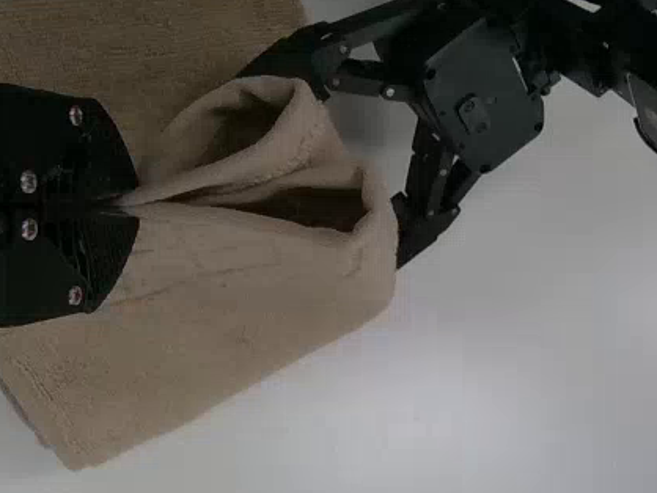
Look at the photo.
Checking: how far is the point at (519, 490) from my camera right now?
50.6 cm

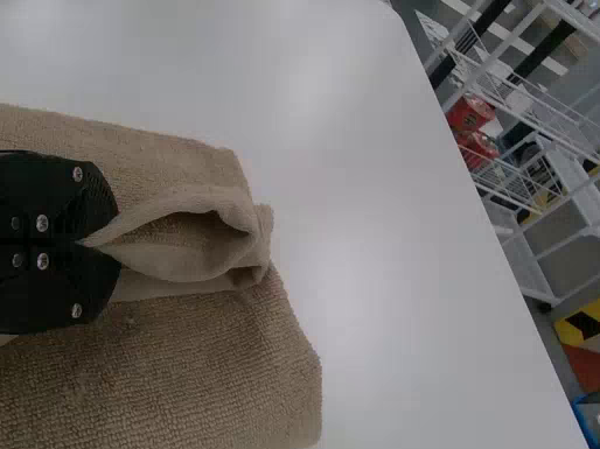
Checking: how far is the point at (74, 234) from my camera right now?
14.7 cm

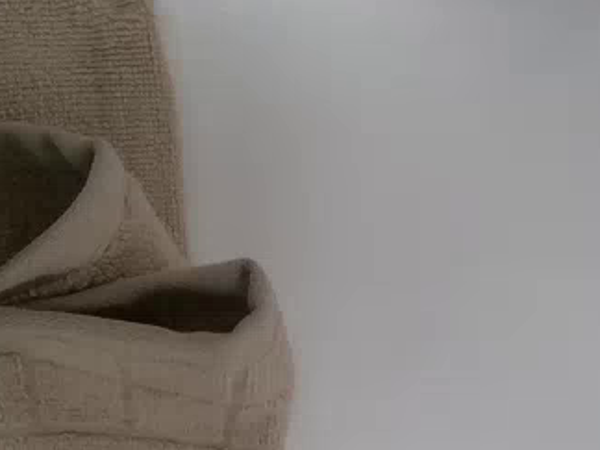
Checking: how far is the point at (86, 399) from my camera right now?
24.0 cm

